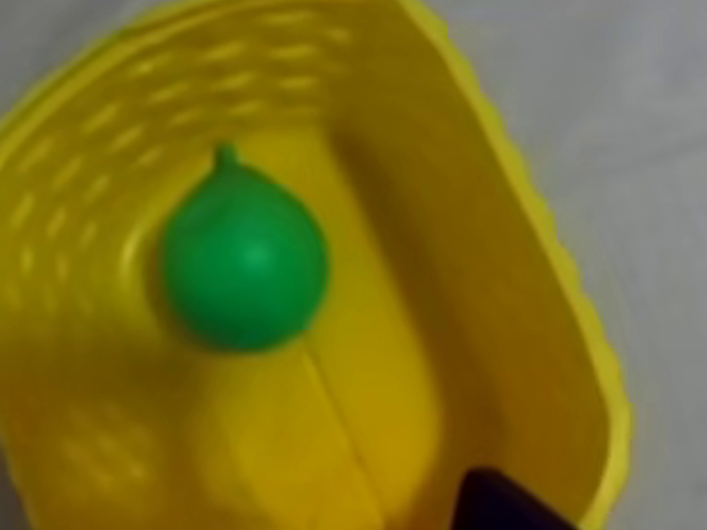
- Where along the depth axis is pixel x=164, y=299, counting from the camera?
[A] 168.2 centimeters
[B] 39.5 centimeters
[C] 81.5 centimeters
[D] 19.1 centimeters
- [B]
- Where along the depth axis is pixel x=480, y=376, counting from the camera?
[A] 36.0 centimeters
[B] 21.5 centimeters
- [A]
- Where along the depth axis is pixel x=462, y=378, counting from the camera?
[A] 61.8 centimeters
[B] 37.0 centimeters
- [B]
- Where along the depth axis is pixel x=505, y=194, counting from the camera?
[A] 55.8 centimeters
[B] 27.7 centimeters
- [B]
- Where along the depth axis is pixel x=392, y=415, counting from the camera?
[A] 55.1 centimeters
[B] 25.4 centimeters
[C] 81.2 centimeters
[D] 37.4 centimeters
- [D]
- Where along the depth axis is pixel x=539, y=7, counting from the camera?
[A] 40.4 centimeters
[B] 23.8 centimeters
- [A]
